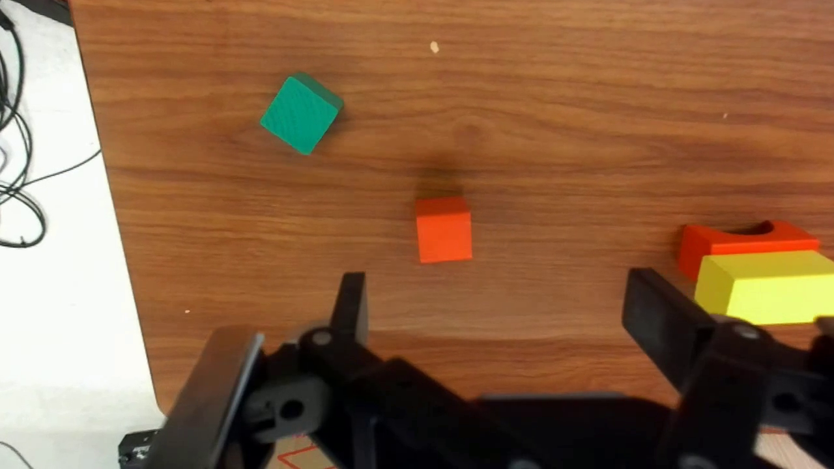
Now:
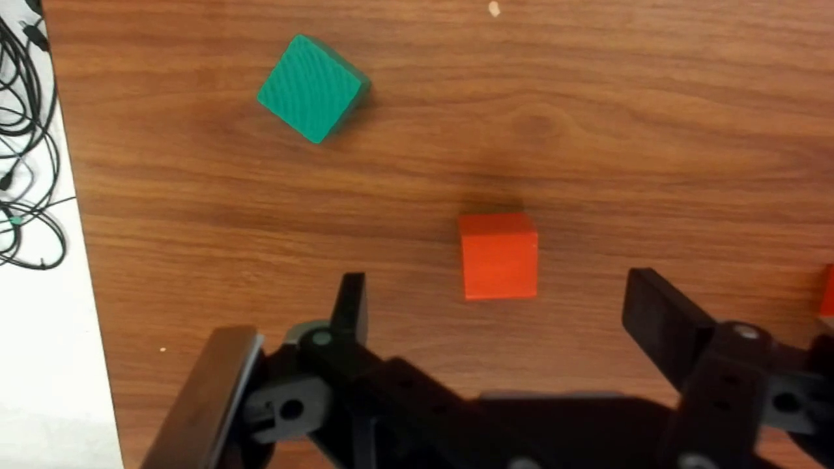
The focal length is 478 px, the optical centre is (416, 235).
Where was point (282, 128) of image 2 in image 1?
[276, 138]
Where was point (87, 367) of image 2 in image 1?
[77, 338]
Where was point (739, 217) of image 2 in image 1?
[619, 194]
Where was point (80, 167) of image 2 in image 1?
[114, 172]
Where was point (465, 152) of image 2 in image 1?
[417, 153]
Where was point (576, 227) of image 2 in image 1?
[502, 205]
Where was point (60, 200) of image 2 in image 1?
[36, 179]
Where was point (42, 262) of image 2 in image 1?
[22, 240]
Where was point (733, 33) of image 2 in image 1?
[607, 63]
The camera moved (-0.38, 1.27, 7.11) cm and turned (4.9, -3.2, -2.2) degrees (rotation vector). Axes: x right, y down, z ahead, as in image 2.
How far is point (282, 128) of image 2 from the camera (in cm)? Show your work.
Same point in image 1: (276, 138)
Lens distortion: small
Without the rotation = (276, 138) rotated by (-4.9, 3.2, 2.2) degrees = (309, 176)
Disparity in y = 176 − 128 = 48 px
Pixels from centre = 176 − 235 = -59 px
Depth = (focal length × move down − pixels from centre × move ahead) / disparity = (478 × 1.27 − (-59) × 7.11) / 48 = (607.06 − (-419.49)) / 48 = 1026.55 / 48 = 21.4 cm
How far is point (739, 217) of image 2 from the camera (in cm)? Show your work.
Same point in image 1: (619, 194)
Lens distortion: small
Without the rotation = (619, 194) rotated by (-4.9, 3.2, 2.2) degrees = (651, 243)
Disparity in x = 651 − 739 = -88 px
Pixels from centre = 651 − 416 = 235 px
Depth = (focal length × move right − pixels from centre × move ahead) / disparity = (478 × (-0.38) − 235 × 7.11) / (-88) = (-181.64 − 1670.85) / (-88) = -1852.49 / (-88) = 21.1 cm
